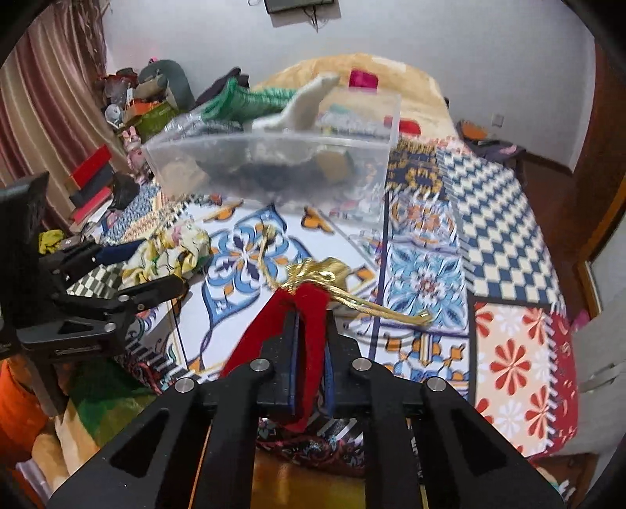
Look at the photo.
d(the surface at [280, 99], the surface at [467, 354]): 10 in
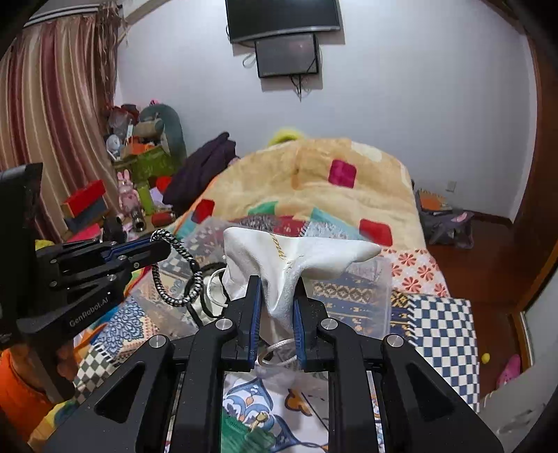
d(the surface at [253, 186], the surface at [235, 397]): 25 in
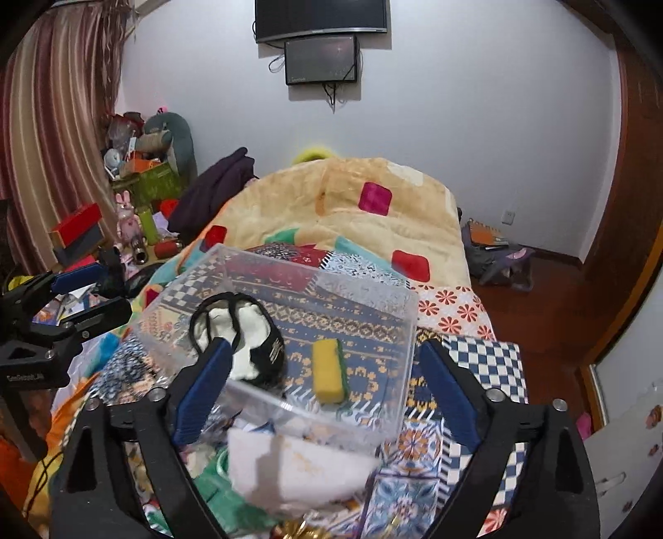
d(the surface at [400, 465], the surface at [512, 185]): 66 in
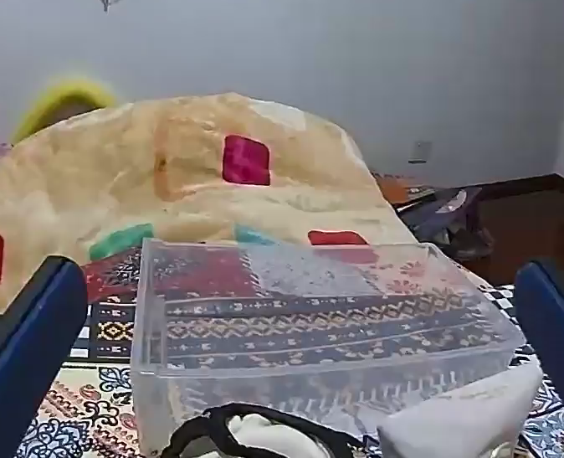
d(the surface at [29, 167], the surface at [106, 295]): 18 in
